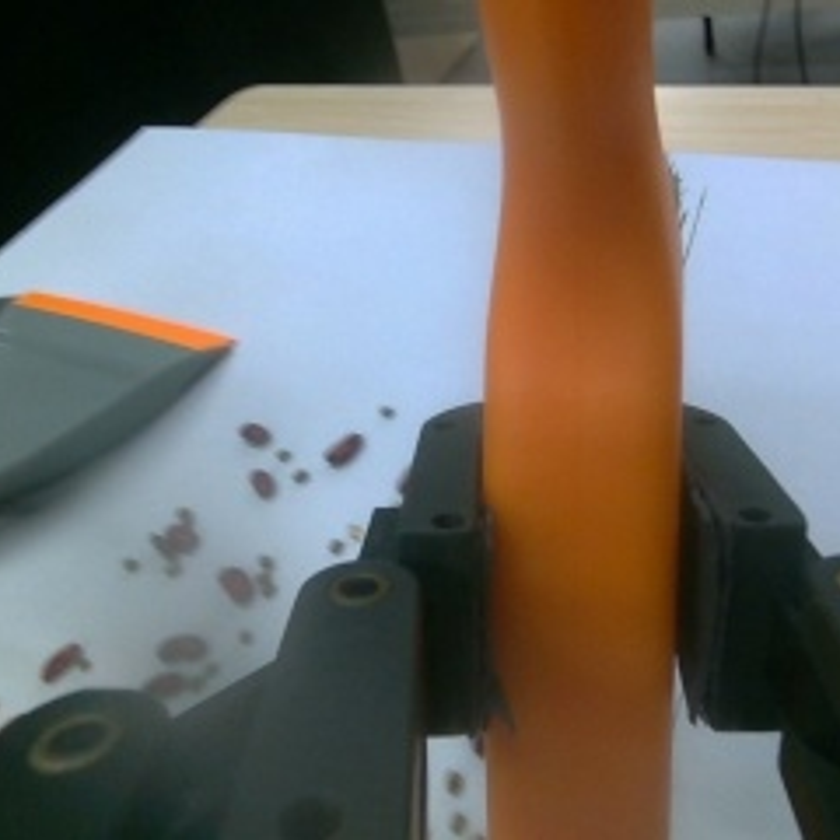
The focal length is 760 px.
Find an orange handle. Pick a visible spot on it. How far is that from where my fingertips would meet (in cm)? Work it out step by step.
Where the fingertips would meet: pixel (559, 463), depth ≈ 11.2 cm
Orange handle: pixel (586, 292), depth ≈ 7.8 cm
Forward = object depth - fingertip depth = 7.8 - 11.2 = -3.4 cm
Right of the fingertips ≈ 0.0 cm
Down from the fingertips ≈ -1.9 cm
Straight-line distance = sqrt(forward^2 + right^2 + down^2) = sqrt((-3.4)^2 + 0.0^2 + (-1.9)^2) = 3.9 cm
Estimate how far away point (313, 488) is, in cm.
29.7
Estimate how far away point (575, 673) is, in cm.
8.2
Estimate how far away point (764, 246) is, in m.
0.322
